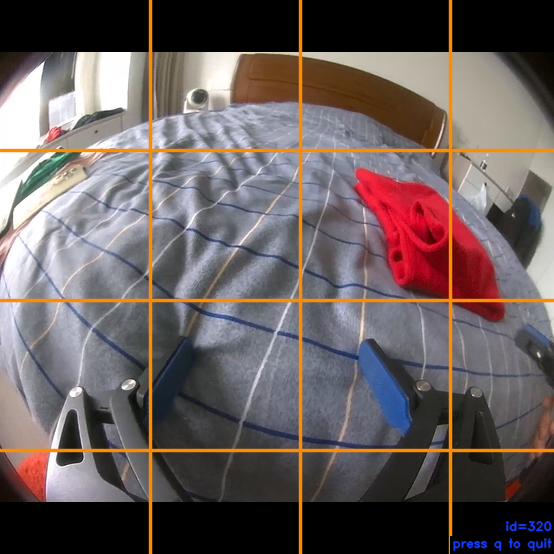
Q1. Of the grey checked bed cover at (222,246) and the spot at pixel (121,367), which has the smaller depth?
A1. The spot at pixel (121,367).

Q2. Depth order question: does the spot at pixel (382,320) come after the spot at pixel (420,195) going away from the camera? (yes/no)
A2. No.

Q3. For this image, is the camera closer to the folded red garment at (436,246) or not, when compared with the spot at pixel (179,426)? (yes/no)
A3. No.

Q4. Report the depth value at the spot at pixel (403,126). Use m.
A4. 1.044 m.

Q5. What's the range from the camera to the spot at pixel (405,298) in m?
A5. 0.132 m.

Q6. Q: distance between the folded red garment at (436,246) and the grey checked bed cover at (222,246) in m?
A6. 0.147 m.

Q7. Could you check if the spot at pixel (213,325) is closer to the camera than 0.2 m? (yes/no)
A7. Yes.

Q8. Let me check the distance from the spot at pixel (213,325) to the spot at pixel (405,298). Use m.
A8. 0.128 m.

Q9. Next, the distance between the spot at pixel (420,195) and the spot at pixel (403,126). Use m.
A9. 1.485 m.

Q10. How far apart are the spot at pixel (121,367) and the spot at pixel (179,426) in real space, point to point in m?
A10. 0.039 m.

